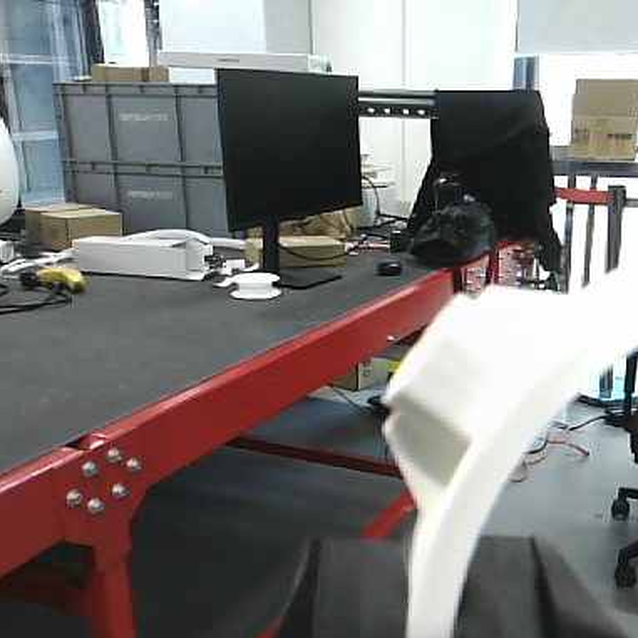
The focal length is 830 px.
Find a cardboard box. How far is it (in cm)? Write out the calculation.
Location: (607, 104)
Edge pixels: (603, 157), (610, 79)
Apparent span = √((610 − 603)² + (157 − 79)²) = 78 px
Actual span ≈ 26.5 cm
Depth = focal length × actual span / apparent span = 830 × 26.5 / 78 = 282.0 cm
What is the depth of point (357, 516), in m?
2.375
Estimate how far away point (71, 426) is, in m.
1.087
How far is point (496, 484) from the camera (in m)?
0.087
